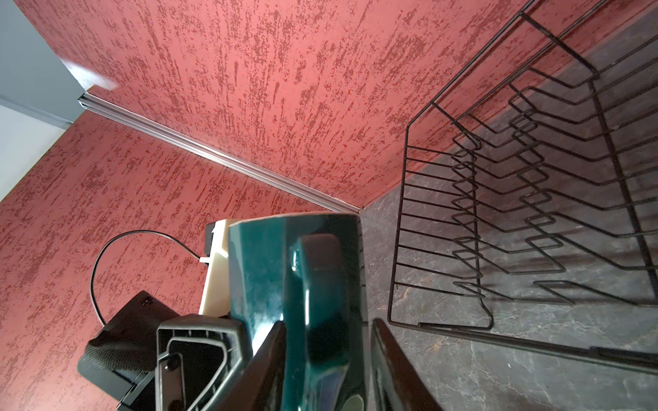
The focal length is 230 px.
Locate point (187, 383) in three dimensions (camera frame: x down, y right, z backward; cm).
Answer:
(10.1, -8.1, -13.5)

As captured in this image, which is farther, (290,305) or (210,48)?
(210,48)

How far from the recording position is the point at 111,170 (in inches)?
27.08

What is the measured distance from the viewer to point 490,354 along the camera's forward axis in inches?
11.06

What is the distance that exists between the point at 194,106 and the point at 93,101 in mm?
363

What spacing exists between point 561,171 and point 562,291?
0.120 metres

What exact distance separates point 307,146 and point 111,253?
0.598 metres

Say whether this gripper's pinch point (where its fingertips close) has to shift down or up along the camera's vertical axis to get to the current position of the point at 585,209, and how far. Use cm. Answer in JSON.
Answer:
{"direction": "up", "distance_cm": 4.0}

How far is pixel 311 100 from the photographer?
503mm

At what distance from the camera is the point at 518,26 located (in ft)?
1.017

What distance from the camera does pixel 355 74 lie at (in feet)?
1.402

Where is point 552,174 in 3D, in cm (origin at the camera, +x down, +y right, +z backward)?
(-2.9, 28.0, -28.3)

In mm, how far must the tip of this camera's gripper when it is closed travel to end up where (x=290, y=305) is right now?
17

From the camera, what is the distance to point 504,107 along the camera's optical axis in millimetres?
388

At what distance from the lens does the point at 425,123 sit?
0.483 m

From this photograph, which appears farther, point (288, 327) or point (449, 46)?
point (449, 46)

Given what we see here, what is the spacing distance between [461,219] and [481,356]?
0.626 ft

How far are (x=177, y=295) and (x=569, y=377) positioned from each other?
77.3cm

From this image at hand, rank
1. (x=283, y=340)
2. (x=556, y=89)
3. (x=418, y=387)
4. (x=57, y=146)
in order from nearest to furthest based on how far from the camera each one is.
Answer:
(x=418, y=387), (x=283, y=340), (x=556, y=89), (x=57, y=146)

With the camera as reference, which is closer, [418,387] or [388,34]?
[418,387]

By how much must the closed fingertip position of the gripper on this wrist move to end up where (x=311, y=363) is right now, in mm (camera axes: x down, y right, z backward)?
(5, -4, 11)

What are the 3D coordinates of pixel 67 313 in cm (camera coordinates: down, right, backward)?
(25.9, -62.5, -55.9)

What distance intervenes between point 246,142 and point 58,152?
52.3 centimetres

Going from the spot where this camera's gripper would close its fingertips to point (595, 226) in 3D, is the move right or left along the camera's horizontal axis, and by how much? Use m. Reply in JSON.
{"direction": "right", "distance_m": 0.263}

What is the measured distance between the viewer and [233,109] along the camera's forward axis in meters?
0.591

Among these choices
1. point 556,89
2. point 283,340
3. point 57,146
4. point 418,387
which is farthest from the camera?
point 57,146

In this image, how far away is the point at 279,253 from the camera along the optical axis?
0.110 m
